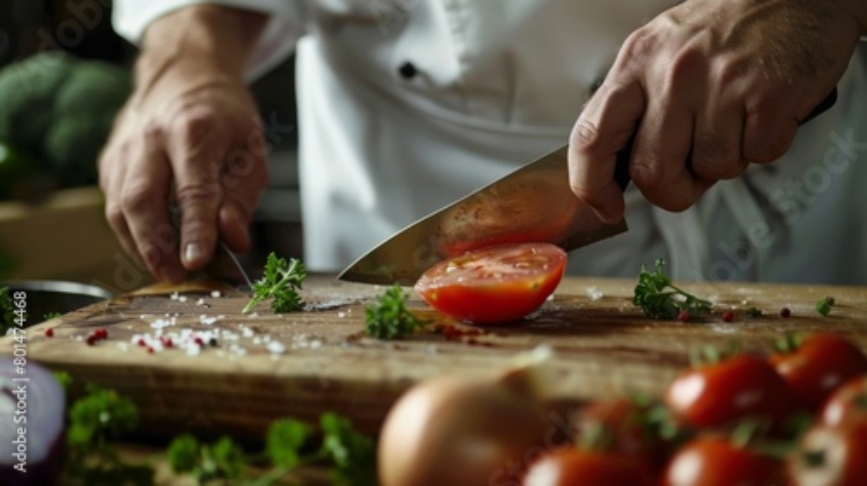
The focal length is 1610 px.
[request] At what distance from the camera does the whole tomato seen at (729, 393) appear?
[reply] ~66.7 centimeters.
[request] Find the distance between the spot at pixel (666, 70) and the camera.
[reply] ~89.3 centimeters.
[request] Depth ordering question: the parsley sprig seen at (666, 295) in front of the spot at pixel (491, 11) relative to the camera?
[reply] Yes.
[request] the tomato half seen at (495, 282) or the spot at pixel (430, 59) nearer to camera
[reply] The tomato half seen at (495, 282).
[request] How far is the knife from where the picture was taken?
[reply] ~95.0 centimeters.
[request] Depth reading at the spot at pixel (257, 379)?
[reply] ~80.8 centimeters.
